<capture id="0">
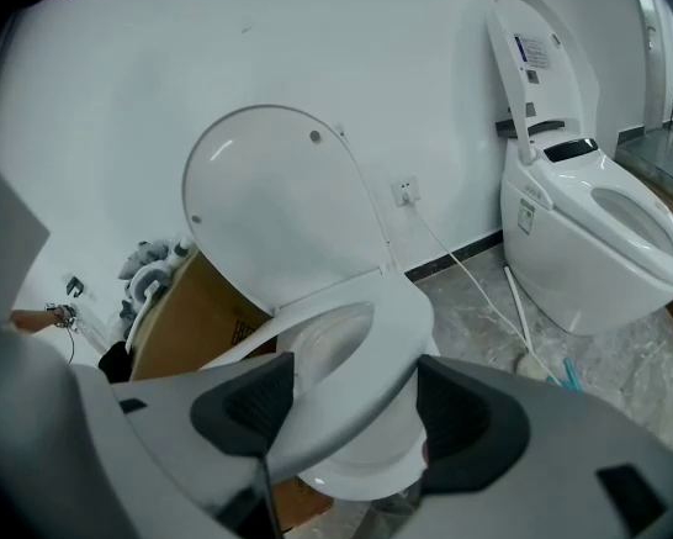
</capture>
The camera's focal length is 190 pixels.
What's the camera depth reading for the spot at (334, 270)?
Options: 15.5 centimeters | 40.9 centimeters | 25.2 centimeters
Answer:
40.9 centimeters
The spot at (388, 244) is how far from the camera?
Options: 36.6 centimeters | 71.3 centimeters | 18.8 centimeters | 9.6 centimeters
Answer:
36.6 centimeters
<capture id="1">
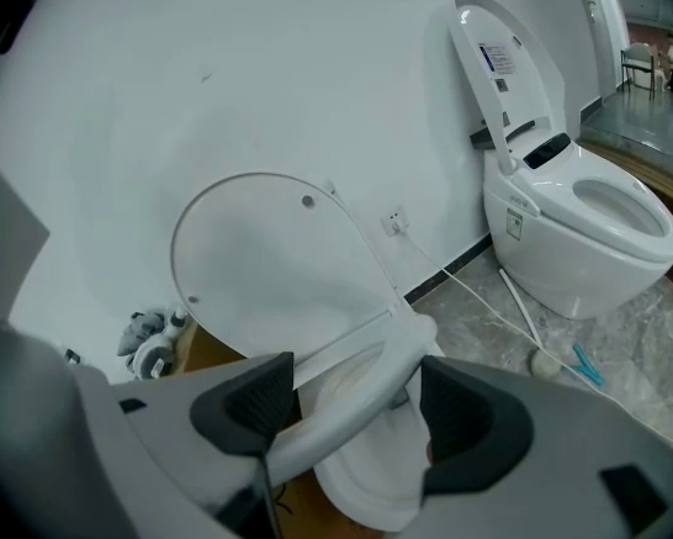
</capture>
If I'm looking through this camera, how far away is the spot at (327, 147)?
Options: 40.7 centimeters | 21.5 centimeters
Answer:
40.7 centimeters
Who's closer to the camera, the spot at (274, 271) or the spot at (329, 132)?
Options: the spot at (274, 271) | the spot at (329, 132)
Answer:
the spot at (274, 271)
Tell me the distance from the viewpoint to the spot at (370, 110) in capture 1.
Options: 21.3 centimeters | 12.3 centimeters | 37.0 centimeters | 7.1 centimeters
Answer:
37.0 centimeters
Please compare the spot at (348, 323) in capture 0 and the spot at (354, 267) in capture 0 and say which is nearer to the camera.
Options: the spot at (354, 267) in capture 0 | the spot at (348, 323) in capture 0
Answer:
the spot at (354, 267) in capture 0
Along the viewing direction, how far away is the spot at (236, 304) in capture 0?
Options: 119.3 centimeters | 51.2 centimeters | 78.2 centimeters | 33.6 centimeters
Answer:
51.2 centimeters
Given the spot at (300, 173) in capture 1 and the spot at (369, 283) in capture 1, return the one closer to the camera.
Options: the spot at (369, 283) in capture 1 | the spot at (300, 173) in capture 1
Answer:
the spot at (369, 283) in capture 1
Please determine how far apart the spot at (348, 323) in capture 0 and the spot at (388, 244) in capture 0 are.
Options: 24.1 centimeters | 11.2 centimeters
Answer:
24.1 centimeters
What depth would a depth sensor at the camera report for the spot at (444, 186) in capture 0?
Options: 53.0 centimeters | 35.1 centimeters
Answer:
53.0 centimeters
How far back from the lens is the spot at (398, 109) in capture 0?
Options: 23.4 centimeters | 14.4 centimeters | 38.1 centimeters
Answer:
38.1 centimeters
